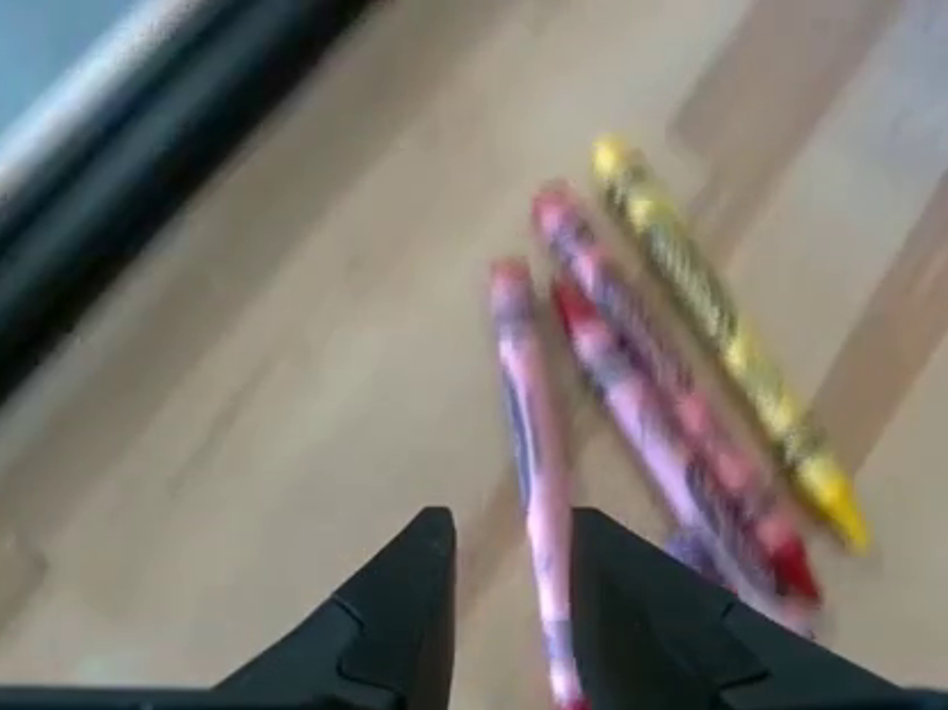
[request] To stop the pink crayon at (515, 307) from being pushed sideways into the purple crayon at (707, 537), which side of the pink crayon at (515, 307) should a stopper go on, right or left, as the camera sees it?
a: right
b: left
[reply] a
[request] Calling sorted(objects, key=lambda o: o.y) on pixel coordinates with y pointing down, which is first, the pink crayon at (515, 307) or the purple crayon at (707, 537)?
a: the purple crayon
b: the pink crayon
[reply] b
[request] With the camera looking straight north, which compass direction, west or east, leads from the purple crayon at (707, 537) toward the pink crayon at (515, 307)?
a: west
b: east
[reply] a
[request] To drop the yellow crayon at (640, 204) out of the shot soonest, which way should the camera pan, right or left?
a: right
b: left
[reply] b
